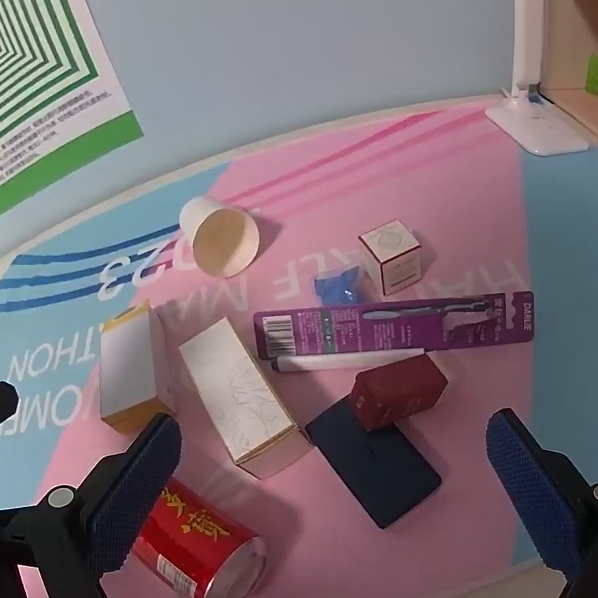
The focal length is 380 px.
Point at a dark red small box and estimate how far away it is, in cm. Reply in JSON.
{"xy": [400, 391], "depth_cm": 22.8}
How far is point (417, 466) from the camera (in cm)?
22.3
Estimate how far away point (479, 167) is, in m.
0.422
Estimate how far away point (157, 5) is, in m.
0.353
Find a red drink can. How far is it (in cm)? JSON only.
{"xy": [197, 547], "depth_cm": 17.5}
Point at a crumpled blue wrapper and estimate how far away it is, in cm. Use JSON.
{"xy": [338, 288], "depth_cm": 31.9}
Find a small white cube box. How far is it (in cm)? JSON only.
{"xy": [394, 257], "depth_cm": 29.8}
